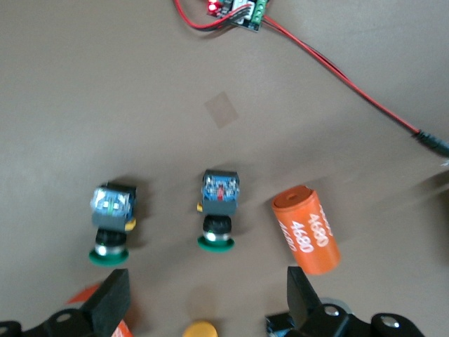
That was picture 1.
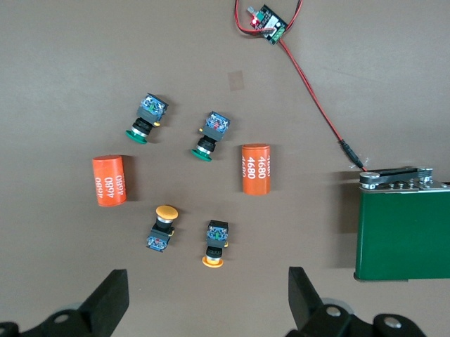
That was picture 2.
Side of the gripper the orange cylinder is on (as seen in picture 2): left
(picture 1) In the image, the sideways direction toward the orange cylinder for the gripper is right.
